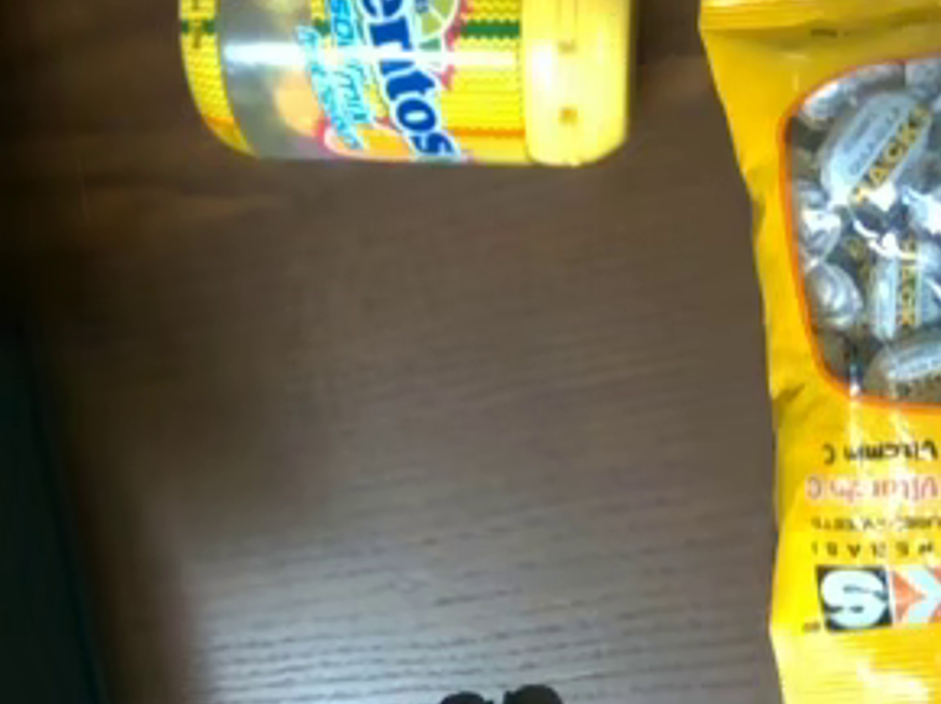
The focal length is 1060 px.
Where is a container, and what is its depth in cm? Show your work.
Pixel: (403, 27)
Edges: (180, 25), (631, 25)
Size in pixels = 631 - 180 = 451 px
Actual size ~ 9.2 cm
Distance = focal length * actual size / size in pixels = 1060 * 9.2 / 451 = 21.6 cm
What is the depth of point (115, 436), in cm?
28.7
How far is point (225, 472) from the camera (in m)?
0.282
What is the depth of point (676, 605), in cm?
26.3
